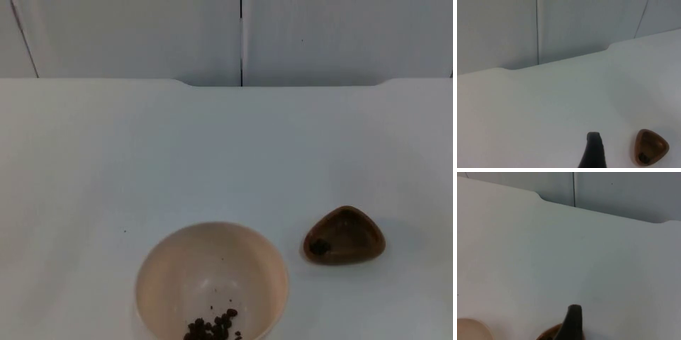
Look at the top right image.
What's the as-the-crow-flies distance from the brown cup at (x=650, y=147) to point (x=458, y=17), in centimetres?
It's about 54.1 cm.
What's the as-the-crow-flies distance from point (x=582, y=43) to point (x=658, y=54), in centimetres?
It's about 29.2 cm.
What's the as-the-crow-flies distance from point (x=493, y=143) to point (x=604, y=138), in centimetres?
It's about 26.0 cm.
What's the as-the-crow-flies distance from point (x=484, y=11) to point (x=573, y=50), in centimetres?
It's about 32.4 cm.
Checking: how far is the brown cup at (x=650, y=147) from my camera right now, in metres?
Around 0.511 m.
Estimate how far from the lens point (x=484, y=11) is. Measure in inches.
Close to 20.4 in.
